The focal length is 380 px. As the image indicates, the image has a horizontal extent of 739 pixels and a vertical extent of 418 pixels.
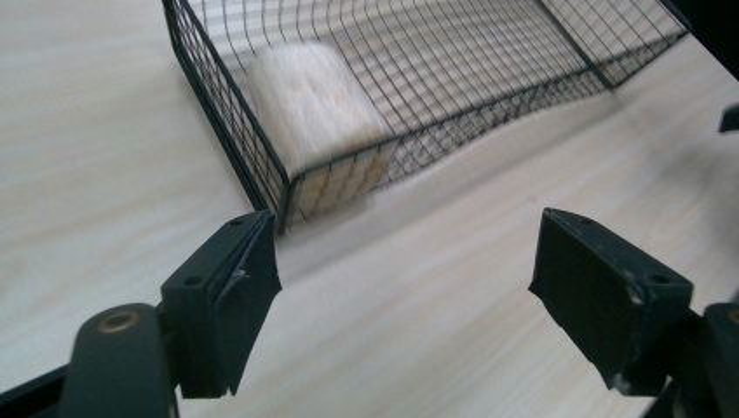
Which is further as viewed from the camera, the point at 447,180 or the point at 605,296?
the point at 447,180

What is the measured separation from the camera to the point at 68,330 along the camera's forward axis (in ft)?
0.555

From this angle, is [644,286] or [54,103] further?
[54,103]

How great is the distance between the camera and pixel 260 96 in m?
0.209

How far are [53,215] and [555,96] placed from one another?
379 mm

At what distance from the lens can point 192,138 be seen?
22.4 cm

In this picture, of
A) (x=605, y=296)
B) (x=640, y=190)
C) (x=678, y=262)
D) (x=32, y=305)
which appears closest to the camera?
(x=605, y=296)

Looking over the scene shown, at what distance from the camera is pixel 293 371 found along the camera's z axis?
0.190 metres

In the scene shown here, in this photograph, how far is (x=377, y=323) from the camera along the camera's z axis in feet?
0.696

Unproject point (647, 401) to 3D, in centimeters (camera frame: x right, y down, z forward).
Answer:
(18.1, 12.5, 24.2)

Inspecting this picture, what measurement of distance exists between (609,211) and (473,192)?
4.94 inches

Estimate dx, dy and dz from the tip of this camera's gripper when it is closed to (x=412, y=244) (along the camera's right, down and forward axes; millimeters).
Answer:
(17, 16, 126)

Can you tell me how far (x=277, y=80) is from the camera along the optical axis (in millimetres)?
206

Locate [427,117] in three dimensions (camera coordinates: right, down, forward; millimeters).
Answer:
(46, -69, 288)

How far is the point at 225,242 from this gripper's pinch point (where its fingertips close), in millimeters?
52

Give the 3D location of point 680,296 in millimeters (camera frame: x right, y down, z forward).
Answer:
(53, 15, 63)

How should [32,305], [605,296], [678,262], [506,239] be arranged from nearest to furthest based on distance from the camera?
[605,296]
[32,305]
[506,239]
[678,262]

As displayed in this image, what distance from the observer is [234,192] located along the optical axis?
0.218m

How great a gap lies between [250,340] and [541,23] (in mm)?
430

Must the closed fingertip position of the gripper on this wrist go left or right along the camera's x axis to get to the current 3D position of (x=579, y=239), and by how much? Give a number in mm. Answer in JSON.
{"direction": "right", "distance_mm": 35}

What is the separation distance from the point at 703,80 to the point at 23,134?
2.088 feet

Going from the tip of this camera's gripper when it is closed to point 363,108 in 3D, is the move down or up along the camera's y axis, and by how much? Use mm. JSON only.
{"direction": "up", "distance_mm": 62}

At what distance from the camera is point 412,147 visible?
0.270 metres

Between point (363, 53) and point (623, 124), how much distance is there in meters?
0.259

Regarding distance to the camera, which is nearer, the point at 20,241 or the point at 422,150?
the point at 20,241

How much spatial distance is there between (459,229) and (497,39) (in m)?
0.209

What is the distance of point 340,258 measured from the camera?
0.221 m
